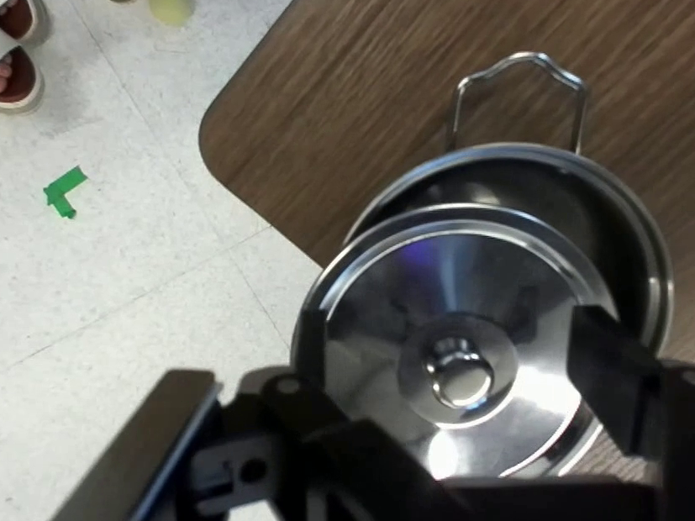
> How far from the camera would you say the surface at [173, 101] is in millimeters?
863
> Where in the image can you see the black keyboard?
Can't see any black keyboard
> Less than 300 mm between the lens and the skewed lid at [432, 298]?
Yes
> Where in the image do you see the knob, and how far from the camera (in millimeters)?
[464, 379], 164 mm
